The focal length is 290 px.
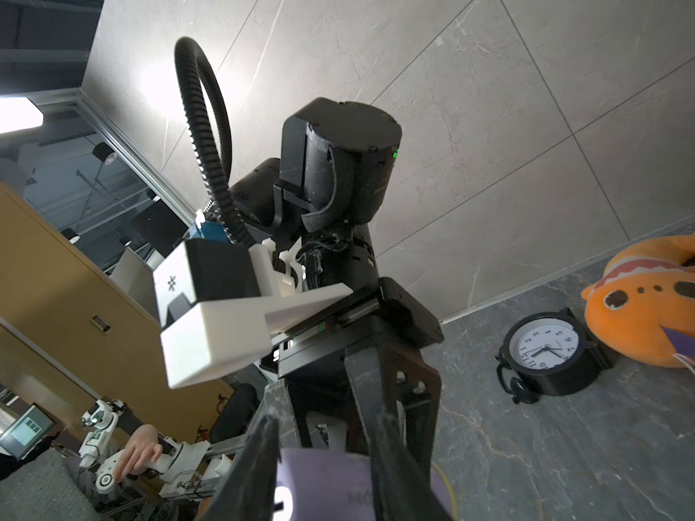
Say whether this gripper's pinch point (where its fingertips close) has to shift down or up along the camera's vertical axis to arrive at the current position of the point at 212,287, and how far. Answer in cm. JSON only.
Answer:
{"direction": "up", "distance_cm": 4.2}

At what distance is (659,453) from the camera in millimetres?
309

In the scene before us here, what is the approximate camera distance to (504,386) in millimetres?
456

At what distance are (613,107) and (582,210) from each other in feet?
0.512

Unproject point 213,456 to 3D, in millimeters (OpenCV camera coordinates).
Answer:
(-435, 591, 911)

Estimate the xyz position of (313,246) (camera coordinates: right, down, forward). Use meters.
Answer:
(-0.025, -0.009, 0.204)

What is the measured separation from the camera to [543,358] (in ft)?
1.365

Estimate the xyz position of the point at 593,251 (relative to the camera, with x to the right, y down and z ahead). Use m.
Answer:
(0.458, -0.016, 0.582)

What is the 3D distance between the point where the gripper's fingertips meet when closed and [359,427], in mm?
104

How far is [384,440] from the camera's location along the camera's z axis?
0.081 metres

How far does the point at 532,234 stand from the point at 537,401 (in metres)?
0.307

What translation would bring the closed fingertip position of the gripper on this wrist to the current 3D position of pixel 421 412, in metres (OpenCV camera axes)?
(0.043, 0.022, 0.057)

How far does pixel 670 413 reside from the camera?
0.325 metres

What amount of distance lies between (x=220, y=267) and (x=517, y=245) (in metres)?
0.638

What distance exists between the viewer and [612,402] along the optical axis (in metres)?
0.361

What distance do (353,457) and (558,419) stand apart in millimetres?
380

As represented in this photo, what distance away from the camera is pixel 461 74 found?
0.491 m

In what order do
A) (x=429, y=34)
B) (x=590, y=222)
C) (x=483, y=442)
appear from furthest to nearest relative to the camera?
(x=590, y=222), (x=429, y=34), (x=483, y=442)

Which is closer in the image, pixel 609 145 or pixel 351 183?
pixel 351 183

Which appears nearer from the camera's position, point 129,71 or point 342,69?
point 342,69

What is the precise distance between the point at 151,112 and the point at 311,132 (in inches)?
27.03

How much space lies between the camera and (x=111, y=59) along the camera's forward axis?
1.961 feet

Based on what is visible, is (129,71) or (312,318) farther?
(129,71)

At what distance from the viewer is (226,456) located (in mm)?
848

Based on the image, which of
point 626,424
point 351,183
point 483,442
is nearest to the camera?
point 351,183

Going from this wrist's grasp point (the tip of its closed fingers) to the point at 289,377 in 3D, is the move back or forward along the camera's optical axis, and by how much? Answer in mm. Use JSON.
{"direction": "forward", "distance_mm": 73}

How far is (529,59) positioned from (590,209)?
0.267 metres
